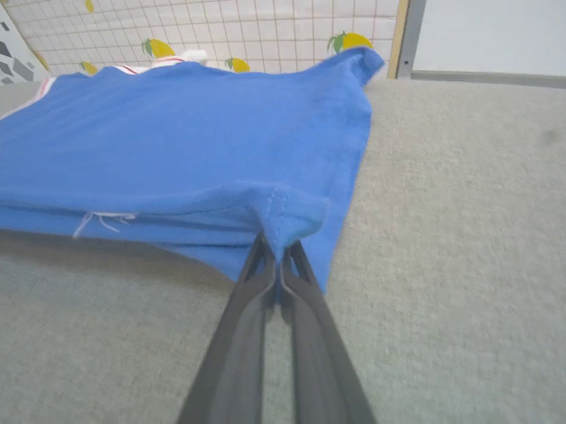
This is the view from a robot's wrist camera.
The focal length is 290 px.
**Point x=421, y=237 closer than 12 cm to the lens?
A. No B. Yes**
A. No

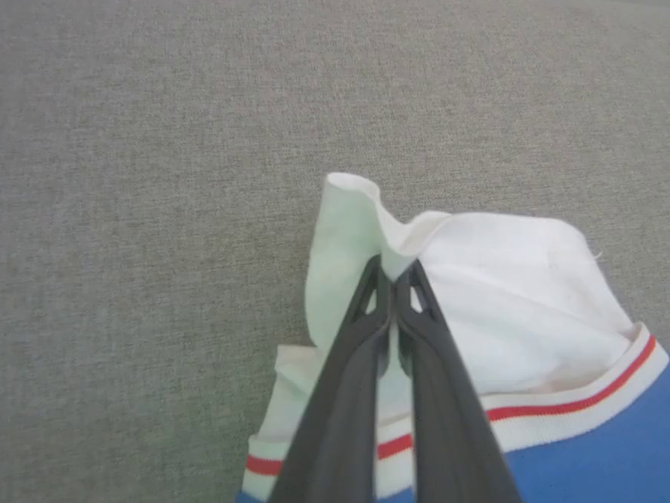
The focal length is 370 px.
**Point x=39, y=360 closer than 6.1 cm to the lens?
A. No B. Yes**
A. No

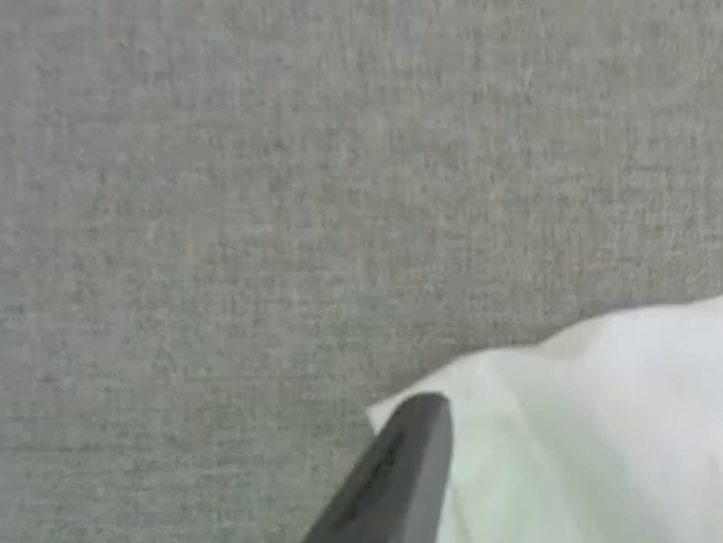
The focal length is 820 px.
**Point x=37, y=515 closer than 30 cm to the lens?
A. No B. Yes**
B. Yes

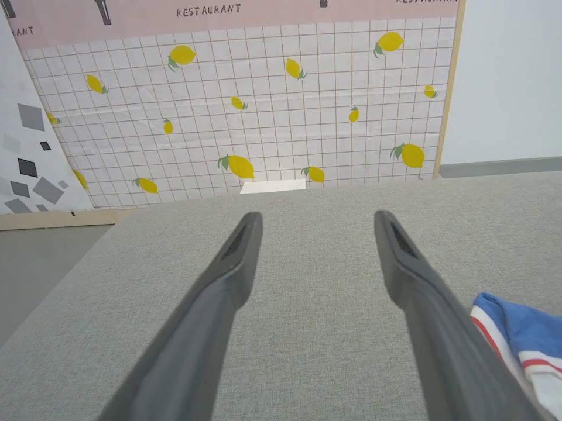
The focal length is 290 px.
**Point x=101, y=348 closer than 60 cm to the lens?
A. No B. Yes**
B. Yes

